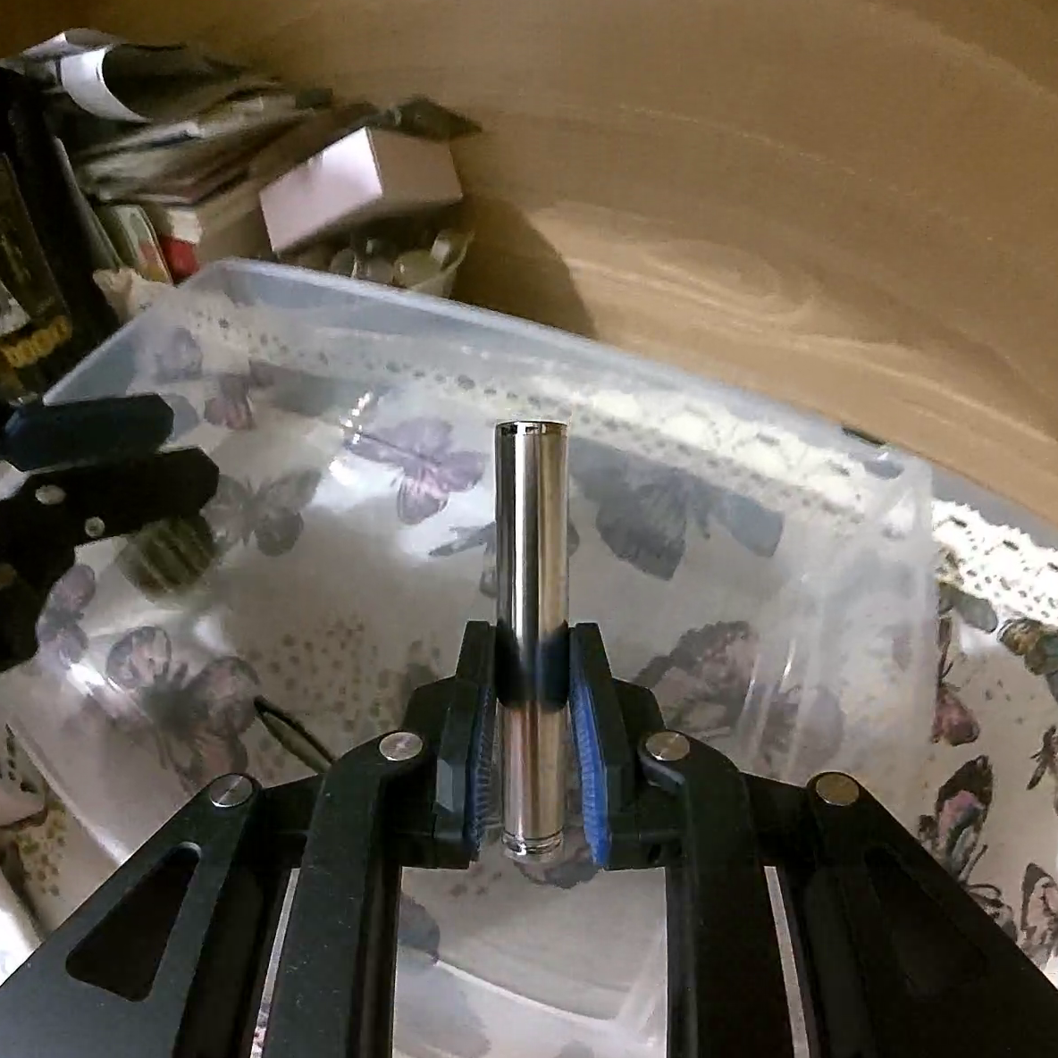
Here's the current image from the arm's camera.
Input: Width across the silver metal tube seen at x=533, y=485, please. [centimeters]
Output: 1.5 cm
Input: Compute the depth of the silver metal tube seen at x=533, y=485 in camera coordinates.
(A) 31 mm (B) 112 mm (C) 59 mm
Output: B
